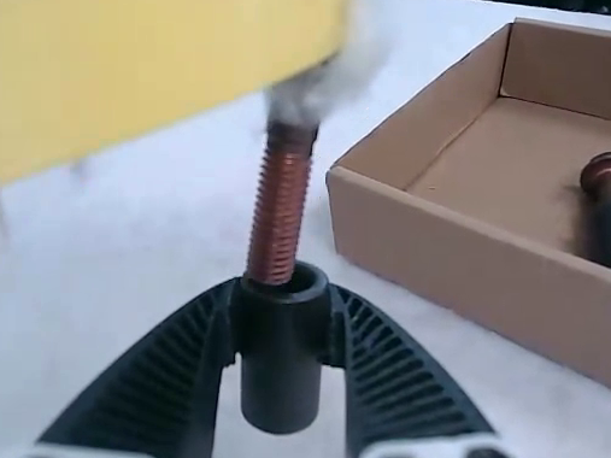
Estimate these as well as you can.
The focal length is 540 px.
I want to know how far the point at (103,447) is from the camera. Roughly is fine. Reply in plain English.
The scene depth at the point at (103,447) is 8 centimetres.
depth of the point at (124,176) relative to the point at (505,326), how much more
Roughly is fine. Reply in plain English.
Compared with the point at (505,326), the point at (124,176) is farther from the lens by 12 centimetres.
Which sits further from the lens, the point at (240,51) or the black sleeve located at (282,374)? Reply in plain English.
Of the pair the black sleeve located at (282,374) and the point at (240,51), the one farther out is the black sleeve located at (282,374).
Estimate the real-world distance between the point at (505,326) and the black sleeve located at (282,374). Roughly is fine. Reply in plain English.
The distance separating the point at (505,326) and the black sleeve located at (282,374) is roughly 8 centimetres.
need distance the point at (286,347) to the point at (389,405)
Roughly is fine. Reply in plain English.
The real-world distance between the point at (286,347) and the point at (389,405) is approximately 3 centimetres.
